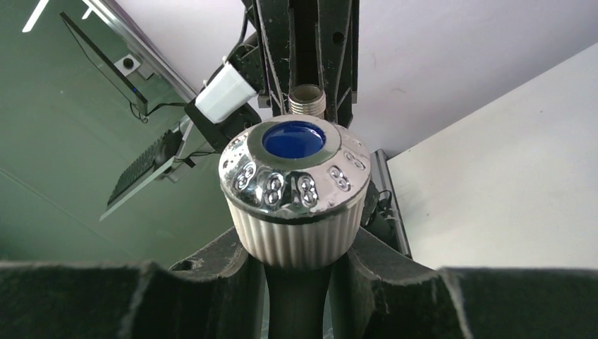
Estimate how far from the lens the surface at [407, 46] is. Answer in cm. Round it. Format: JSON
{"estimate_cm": 68}
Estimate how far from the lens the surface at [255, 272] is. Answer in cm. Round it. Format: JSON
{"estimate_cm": 8}
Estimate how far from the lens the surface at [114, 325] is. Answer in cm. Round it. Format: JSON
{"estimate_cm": 3}
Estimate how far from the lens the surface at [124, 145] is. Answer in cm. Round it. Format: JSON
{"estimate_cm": 111}
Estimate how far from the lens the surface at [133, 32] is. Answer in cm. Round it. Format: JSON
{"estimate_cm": 70}
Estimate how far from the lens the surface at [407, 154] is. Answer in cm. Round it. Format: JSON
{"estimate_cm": 74}
